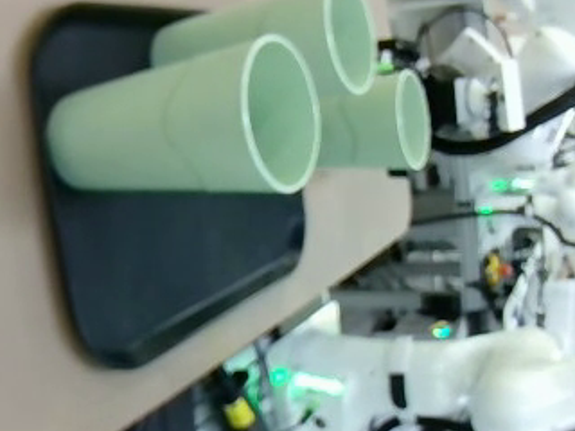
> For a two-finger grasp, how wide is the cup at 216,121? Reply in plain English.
The cup at 216,121 is roughly 7.5 centimeters across.
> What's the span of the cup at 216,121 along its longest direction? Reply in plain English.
The span of the cup at 216,121 along its longest direction is 17.1 centimeters.
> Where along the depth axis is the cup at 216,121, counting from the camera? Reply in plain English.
From the viewpoint of this photo, the cup at 216,121 is 32.8 centimeters away.
